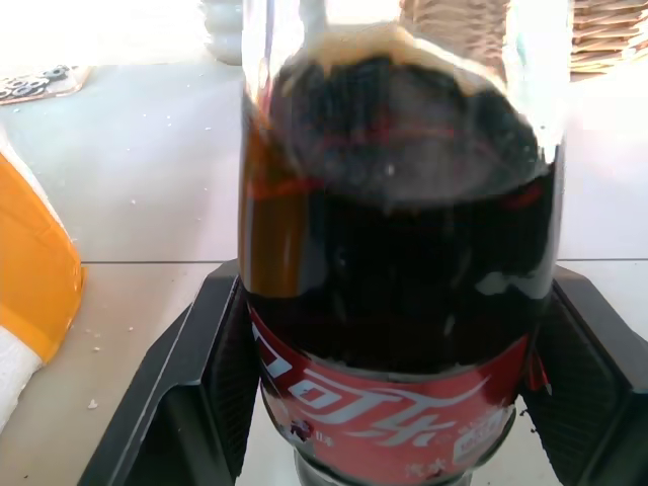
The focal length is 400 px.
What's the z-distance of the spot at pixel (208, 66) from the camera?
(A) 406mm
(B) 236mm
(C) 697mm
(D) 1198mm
(A) 406mm
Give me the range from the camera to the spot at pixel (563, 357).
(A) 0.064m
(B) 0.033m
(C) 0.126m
(A) 0.064m
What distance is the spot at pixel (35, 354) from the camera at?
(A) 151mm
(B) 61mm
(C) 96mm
(A) 151mm
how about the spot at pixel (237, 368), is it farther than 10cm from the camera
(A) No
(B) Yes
(A) No
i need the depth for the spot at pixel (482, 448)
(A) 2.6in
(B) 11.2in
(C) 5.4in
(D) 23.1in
(A) 2.6in
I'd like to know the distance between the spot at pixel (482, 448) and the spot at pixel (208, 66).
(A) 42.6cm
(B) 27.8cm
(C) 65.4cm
(A) 42.6cm
